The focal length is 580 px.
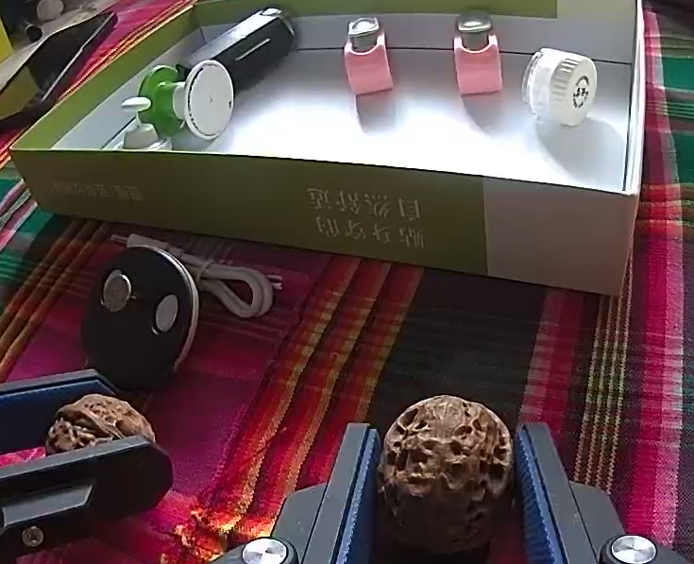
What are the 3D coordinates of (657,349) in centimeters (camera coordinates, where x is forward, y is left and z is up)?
(13.2, -7.9, -1.7)

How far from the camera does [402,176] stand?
5.69 inches

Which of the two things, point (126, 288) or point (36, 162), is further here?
point (36, 162)

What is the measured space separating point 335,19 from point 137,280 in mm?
181

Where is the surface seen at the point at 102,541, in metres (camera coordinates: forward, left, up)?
(0.128, 0.064, -0.064)

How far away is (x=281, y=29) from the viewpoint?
0.894 feet

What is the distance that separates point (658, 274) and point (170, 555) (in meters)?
0.150

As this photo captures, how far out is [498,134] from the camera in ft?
0.674

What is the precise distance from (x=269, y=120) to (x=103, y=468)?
173mm

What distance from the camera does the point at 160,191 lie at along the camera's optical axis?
0.190 m

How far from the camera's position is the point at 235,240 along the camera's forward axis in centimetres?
19.7

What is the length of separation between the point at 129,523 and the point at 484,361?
0.100 metres

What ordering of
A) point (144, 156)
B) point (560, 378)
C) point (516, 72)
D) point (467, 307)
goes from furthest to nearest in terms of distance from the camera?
point (516, 72), point (144, 156), point (467, 307), point (560, 378)

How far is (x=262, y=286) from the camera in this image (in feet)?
0.547

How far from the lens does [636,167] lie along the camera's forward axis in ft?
0.421

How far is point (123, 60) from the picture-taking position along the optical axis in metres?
0.266

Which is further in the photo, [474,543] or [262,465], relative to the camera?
[262,465]

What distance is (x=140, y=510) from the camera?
0.124 meters

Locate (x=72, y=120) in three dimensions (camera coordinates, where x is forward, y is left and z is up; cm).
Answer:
(24.5, 13.1, 7.5)

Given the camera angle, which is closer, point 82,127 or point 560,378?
point 560,378

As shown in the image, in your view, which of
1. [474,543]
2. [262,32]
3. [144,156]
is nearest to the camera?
[474,543]

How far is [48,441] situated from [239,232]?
9.2 centimetres
